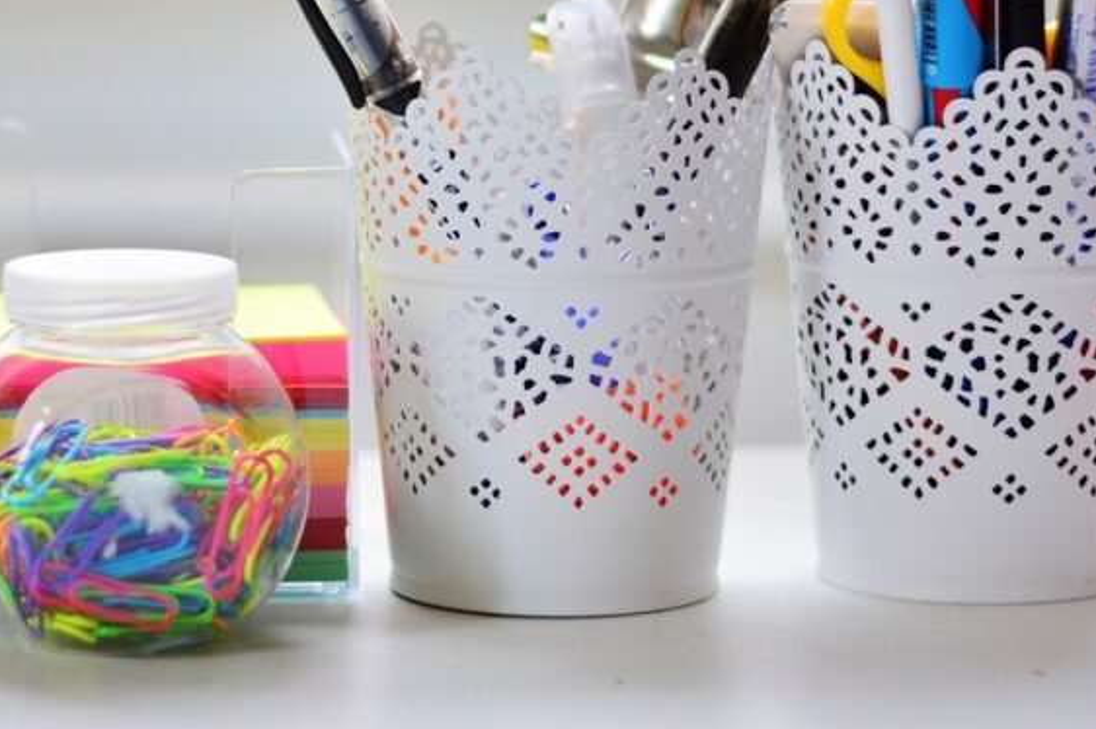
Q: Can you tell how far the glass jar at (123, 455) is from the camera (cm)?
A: roughly 72 cm
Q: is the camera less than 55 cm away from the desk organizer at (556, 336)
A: no
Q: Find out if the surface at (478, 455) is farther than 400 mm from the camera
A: yes
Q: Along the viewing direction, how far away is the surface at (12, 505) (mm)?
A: roughly 718 mm
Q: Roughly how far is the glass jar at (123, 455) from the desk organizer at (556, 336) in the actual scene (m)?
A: roughly 0.10 m
